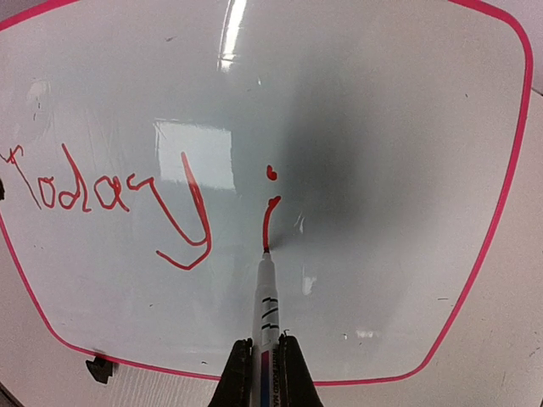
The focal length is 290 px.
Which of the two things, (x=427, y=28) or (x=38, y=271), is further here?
(x=38, y=271)

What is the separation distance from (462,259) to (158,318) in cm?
21.1

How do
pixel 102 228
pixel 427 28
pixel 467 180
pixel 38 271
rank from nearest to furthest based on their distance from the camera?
1. pixel 427 28
2. pixel 467 180
3. pixel 102 228
4. pixel 38 271

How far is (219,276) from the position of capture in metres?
0.169

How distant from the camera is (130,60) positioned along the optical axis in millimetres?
122

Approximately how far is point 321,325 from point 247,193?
0.104m

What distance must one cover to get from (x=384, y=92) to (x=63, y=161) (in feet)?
0.591

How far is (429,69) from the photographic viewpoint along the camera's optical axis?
0.113m

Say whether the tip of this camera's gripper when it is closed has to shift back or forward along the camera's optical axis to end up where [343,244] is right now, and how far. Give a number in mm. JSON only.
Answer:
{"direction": "forward", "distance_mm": 61}

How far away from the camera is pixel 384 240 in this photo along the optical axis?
0.152 metres

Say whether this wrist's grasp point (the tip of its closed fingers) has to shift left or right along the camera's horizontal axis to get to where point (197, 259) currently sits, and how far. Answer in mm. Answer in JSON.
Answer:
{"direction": "left", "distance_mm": 39}

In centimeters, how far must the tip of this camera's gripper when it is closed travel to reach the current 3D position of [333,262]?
7.9

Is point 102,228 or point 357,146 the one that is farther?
point 102,228

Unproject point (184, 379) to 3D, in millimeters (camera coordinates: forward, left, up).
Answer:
(234, 77, -168)

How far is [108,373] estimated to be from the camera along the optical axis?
0.715 feet

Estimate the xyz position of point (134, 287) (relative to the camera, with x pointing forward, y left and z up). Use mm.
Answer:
(180, 89, -59)

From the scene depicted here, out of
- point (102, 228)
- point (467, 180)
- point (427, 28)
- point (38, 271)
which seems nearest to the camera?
point (427, 28)

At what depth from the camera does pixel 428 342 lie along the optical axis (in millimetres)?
187

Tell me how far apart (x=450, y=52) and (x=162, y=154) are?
0.152 meters

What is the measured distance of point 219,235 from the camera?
0.516ft

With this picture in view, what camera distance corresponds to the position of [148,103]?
130 millimetres

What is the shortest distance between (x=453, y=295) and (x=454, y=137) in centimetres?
11.1

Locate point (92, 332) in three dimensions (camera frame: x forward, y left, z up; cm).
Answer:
(21.0, 15.3, -11.6)

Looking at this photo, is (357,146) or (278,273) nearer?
(357,146)

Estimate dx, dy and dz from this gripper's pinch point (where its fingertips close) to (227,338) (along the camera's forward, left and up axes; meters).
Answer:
(0.099, 0.026, -0.046)

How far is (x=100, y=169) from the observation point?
0.146 m

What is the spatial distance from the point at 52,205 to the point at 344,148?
0.183 meters
